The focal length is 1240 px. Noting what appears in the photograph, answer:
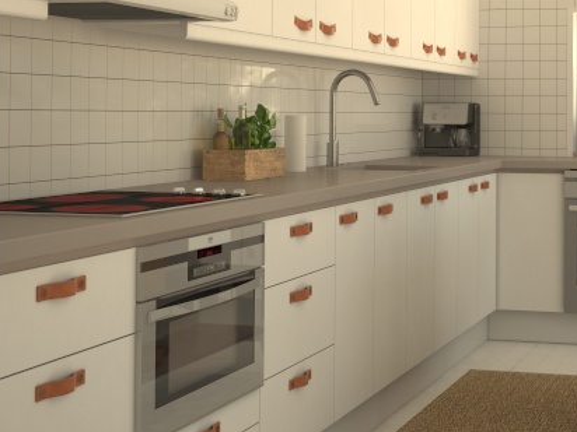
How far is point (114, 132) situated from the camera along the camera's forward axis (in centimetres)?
383

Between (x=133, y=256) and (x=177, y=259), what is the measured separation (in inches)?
7.1

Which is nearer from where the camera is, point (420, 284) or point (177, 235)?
point (177, 235)

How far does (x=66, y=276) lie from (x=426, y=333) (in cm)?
272

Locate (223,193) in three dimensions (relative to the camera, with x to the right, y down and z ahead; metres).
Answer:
(-0.18, -0.06, 3.47)

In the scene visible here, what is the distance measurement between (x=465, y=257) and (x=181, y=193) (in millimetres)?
2434

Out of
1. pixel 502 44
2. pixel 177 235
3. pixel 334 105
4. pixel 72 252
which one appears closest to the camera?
pixel 72 252

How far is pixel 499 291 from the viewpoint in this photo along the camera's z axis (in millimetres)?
6282

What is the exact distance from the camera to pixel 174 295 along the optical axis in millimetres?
2981

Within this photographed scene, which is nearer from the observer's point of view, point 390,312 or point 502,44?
point 390,312

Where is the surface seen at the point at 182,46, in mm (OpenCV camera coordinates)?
(-353, -569, 4213)

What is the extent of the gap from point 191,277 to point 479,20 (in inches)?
162

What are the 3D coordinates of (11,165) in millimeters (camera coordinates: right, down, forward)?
(-711, -136, 3359)

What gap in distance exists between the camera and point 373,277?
4.41m

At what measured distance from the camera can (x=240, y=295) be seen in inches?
131

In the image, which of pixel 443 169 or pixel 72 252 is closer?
pixel 72 252

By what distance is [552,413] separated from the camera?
4.77 m

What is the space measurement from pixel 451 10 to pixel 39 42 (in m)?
3.17

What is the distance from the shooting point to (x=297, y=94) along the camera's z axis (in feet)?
17.0

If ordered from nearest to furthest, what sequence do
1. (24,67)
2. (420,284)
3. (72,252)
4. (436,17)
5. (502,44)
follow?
(72,252)
(24,67)
(420,284)
(436,17)
(502,44)

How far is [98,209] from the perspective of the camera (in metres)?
2.97

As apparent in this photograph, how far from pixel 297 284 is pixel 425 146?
3221mm

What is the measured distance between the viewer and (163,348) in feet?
9.65
